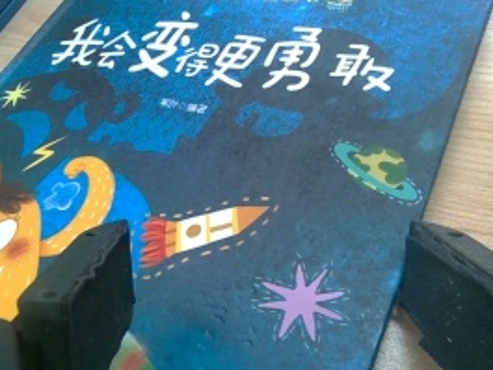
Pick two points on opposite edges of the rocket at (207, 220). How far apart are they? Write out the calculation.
Physical size ≈ 3.5 cm
Edges: (146, 244), (247, 206)
Size in pixels = √((247 − 146)² + (244 − 206)²) = 108 px
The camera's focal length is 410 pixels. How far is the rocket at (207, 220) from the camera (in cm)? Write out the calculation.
Depth = focal length × physical size / size in pixels = 410 × 3.5 / 108 = 13.3 cm
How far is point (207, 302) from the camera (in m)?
0.116
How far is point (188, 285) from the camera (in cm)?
12.0
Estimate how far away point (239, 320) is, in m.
0.111
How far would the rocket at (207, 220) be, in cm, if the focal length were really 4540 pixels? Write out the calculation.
Depth = focal length × physical size / size in pixels = 4540 × 3.5 / 108 = 147.1 cm
